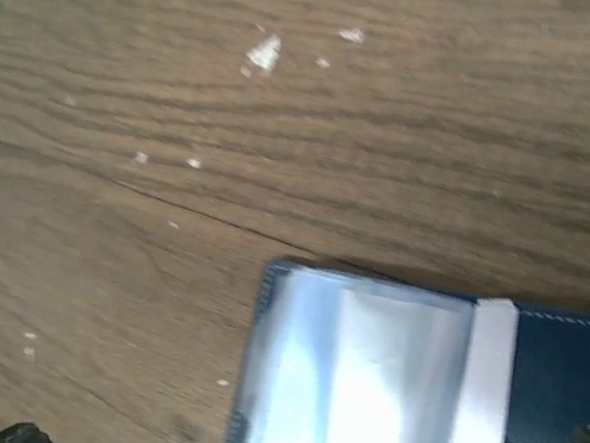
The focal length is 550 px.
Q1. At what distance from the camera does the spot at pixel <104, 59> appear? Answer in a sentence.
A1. The range from the camera to the spot at pixel <104, 59> is 30.3 cm.

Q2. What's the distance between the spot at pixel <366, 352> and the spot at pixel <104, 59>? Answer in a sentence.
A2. A straight line from the spot at pixel <366, 352> to the spot at pixel <104, 59> would be 21.9 cm long.

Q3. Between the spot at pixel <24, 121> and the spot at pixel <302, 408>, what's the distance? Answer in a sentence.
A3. Measured in 3D, the distance from the spot at pixel <24, 121> to the spot at pixel <302, 408> is 24.1 cm.

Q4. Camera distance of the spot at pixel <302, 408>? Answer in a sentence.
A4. Looking through the camera, the spot at pixel <302, 408> is about 19.3 cm away.

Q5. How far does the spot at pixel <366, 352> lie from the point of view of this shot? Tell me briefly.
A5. The spot at pixel <366, 352> sits 18.5 cm from the camera.

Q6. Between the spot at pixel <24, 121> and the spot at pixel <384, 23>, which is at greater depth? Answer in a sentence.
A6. When the spot at pixel <24, 121> and the spot at pixel <384, 23> are compared by camera distance, the farther is the spot at pixel <24, 121>.

